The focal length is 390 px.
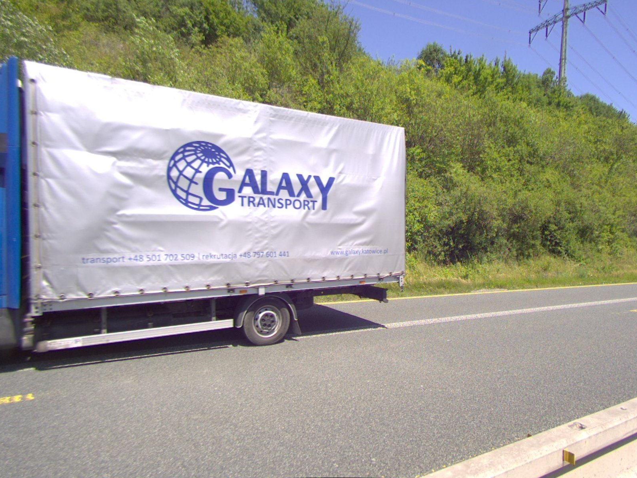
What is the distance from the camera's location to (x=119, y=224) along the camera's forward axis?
15.8 feet

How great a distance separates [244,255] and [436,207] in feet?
11.4

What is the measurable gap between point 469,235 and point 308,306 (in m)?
12.6

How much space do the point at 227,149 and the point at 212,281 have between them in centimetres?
161

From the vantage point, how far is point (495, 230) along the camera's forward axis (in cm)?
1833

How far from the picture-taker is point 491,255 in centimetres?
1801

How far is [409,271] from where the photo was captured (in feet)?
21.4

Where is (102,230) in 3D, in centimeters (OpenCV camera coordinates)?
(-254, -10, 476)

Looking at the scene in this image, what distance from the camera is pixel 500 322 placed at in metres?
7.12

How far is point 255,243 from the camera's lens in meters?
5.29

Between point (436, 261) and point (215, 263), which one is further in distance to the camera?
point (436, 261)

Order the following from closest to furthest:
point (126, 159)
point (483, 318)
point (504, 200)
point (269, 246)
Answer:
1. point (126, 159)
2. point (269, 246)
3. point (483, 318)
4. point (504, 200)

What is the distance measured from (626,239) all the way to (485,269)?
15.3m

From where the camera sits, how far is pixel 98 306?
4.59 m

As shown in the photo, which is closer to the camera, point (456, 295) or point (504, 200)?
point (456, 295)

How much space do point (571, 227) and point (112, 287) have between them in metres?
23.1

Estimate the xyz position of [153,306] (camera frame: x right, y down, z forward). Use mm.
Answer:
(-2119, 838, 5181)

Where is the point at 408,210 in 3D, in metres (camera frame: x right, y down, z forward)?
(1.52, -0.47, 6.52)

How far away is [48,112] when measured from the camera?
4.41m

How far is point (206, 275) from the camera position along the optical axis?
16.2 feet

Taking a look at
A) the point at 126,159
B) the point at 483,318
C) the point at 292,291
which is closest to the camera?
the point at 126,159

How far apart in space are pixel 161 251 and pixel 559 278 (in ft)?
51.8
